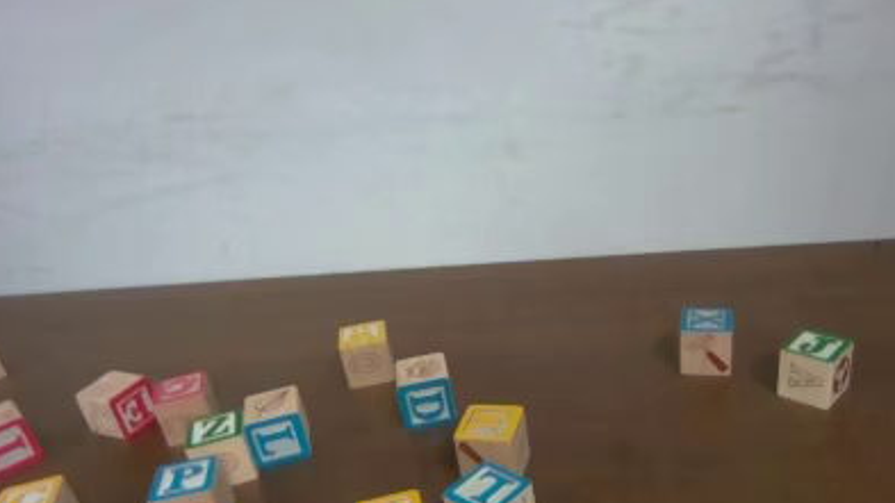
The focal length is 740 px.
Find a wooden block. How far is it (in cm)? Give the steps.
Position in the image: (816, 358)
Endpoints: (808, 403), (821, 332)
Size in pixels = sqrt((821 - 808)^2 + (403 - 332)^2) = 72 px
Real size ≈ 4.1 cm
Depth = focal length * real size / size in pixels = 740 * 4.1 / 72 = 42.1 cm
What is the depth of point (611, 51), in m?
0.543
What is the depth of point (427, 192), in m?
0.612
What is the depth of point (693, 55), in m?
0.538
